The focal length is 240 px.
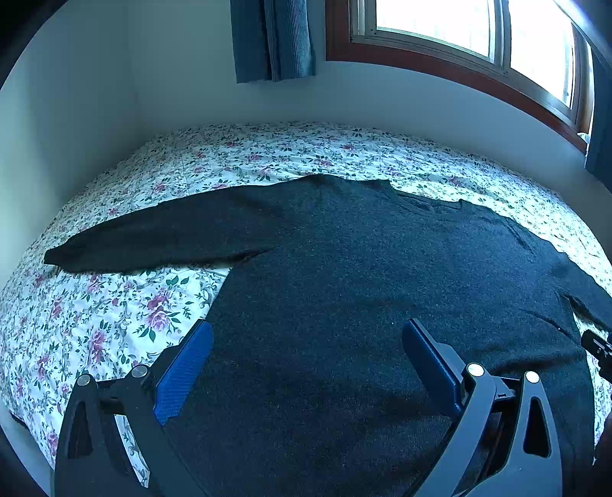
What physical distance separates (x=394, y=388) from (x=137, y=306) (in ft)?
0.870

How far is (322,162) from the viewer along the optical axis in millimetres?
465

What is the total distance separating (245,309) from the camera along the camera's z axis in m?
0.210

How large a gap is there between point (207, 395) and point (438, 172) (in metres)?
0.562

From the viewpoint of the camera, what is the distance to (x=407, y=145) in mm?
562

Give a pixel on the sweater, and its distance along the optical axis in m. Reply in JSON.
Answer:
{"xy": [363, 287], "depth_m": 0.231}

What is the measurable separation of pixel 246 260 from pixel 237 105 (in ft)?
2.326

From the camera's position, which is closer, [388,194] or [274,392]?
[274,392]

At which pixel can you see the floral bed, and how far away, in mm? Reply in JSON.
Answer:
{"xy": [114, 313], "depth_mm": 195}

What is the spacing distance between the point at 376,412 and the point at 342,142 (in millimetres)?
577

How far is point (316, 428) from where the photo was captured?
0.442 ft

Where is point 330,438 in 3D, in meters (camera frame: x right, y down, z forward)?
(0.016, 0.129, 0.129)

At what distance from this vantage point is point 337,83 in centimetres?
58.8

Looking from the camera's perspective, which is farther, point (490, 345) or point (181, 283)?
point (181, 283)

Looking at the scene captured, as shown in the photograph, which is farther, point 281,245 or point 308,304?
point 281,245

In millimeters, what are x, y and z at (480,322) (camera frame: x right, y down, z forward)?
(182, 70, 190)

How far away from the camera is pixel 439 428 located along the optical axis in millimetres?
124

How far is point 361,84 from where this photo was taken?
571mm

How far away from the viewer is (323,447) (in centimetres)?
12.4
